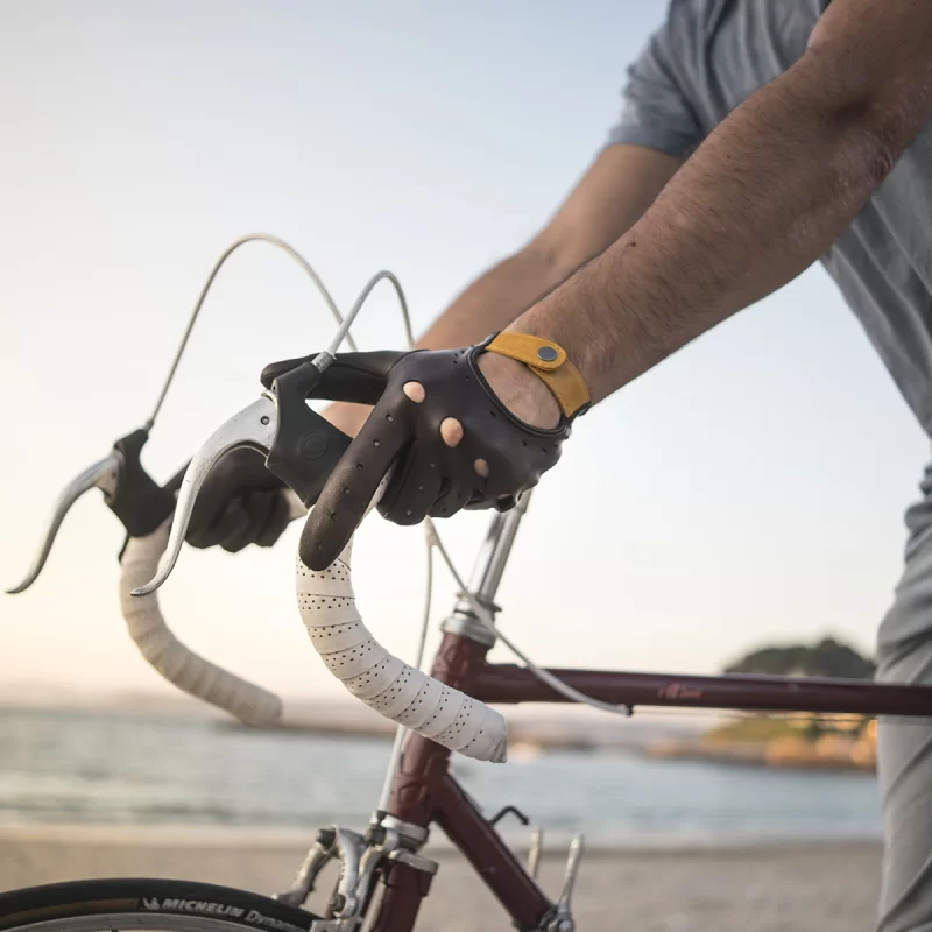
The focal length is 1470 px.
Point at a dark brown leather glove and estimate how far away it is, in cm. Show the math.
Pixel: (421, 443)
Edges: (332, 473), (565, 417)
Size in the image = √((565 − 332)² + (473 − 417)²) = 240 px
Actual size ≈ 12.6 cm
Depth = focal length × actual size / size in the image = 1470 × 12.6 / 240 = 77.2 cm
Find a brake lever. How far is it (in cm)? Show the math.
Pixel: (269, 437)
Edges: (132, 593), (332, 360)
Size in the image = √((332 − 132)² + (593 − 360)²) = 307 px
Actual size ≈ 16.3 cm
Depth = focal length × actual size / size in the image = 1470 × 16.3 / 307 = 78.0 cm
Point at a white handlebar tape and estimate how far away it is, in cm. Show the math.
Pixel: (392, 671)
Edges: (296, 576), (501, 762)
Size in the image = √((501 − 296)² + (762 − 576)²) = 277 px
Actual size ≈ 15.5 cm
Depth = focal length × actual size / size in the image = 1470 × 15.5 / 277 = 82.3 cm
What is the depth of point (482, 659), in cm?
104.7
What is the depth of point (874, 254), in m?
1.200
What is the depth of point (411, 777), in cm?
100.9
